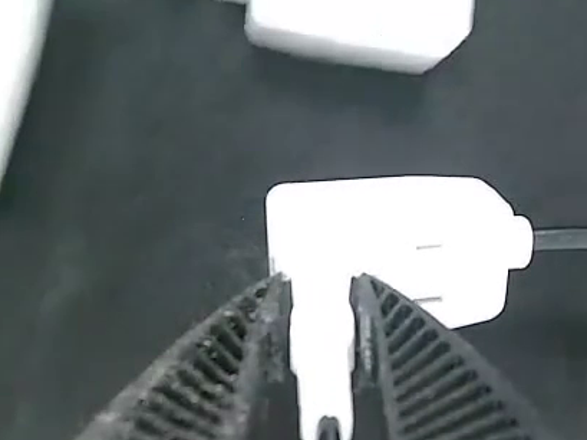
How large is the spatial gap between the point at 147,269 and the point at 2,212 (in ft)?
0.110

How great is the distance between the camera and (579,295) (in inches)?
7.43

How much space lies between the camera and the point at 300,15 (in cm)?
16.2

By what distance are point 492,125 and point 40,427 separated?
0.138m

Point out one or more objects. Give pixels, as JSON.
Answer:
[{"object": "narrow white plug", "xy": [323, 373]}, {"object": "crosswise white socket block", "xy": [396, 242]}]

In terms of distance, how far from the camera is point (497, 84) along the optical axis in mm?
178

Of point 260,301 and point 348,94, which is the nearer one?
point 260,301

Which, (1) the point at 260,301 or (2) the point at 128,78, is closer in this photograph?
(1) the point at 260,301

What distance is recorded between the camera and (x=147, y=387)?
0.328 ft

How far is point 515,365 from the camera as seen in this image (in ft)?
0.608

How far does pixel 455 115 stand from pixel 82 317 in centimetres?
10.9

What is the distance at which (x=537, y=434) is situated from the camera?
0.086 m

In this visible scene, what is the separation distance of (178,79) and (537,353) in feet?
0.416

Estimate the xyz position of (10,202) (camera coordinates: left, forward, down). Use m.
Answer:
(0.063, 0.156, -0.004)

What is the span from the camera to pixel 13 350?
0.157m

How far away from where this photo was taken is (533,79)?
0.180 metres

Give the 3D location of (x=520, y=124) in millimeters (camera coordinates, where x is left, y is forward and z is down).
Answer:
(-65, 180, -27)
